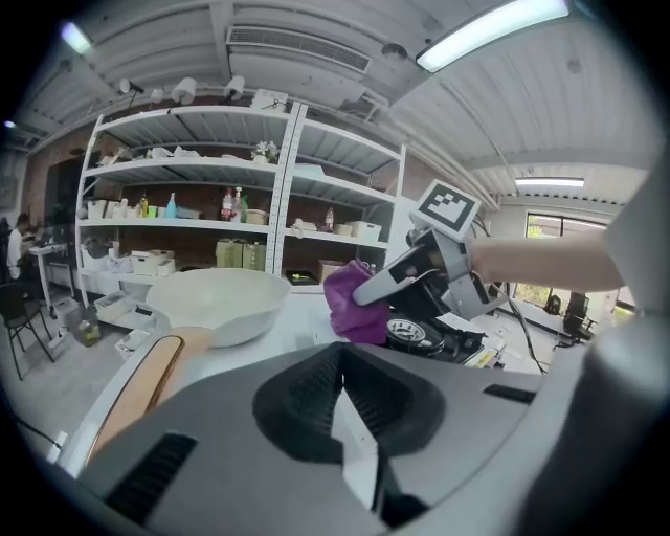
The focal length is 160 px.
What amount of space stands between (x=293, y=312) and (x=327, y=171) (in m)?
1.759

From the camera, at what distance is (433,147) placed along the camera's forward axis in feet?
5.458

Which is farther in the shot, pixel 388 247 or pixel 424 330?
pixel 388 247

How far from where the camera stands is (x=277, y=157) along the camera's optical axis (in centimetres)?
101.8

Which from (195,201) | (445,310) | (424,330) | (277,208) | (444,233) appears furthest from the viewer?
(195,201)

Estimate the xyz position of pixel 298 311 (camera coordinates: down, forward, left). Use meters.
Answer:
(0.129, 0.441, 0.112)

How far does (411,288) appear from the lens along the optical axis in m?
0.200

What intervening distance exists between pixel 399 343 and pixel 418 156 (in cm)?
280.1

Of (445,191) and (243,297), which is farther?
(243,297)

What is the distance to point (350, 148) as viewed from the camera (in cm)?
126.3

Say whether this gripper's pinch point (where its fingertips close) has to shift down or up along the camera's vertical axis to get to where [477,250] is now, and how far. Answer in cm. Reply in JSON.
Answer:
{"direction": "up", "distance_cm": 7.3}

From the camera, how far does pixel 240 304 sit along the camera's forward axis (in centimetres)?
41.2

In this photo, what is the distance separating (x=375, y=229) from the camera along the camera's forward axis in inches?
55.12

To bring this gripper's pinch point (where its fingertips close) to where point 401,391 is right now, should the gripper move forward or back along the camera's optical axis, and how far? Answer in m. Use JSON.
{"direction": "back", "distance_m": 0.051}

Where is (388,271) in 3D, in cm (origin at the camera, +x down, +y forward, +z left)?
(0.5, 17.5, -5.8)

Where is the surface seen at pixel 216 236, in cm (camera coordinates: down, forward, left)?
(-31.7, 137.8, 124.7)

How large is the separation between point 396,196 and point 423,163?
63.66 inches

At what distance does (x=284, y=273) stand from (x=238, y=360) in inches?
47.79

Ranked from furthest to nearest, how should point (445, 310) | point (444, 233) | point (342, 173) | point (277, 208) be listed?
point (342, 173)
point (277, 208)
point (445, 310)
point (444, 233)

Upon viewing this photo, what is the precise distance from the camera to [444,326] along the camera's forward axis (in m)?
0.269

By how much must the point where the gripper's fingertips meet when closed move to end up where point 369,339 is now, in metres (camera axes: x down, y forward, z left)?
(0.044, 0.089, -0.034)

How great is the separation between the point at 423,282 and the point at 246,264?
1124 millimetres

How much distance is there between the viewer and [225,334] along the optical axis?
19.8cm

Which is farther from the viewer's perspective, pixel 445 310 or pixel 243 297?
pixel 243 297

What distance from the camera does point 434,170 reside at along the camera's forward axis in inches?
89.48

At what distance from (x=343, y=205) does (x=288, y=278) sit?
3.661 ft

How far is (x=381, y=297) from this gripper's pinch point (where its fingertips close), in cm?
8.4
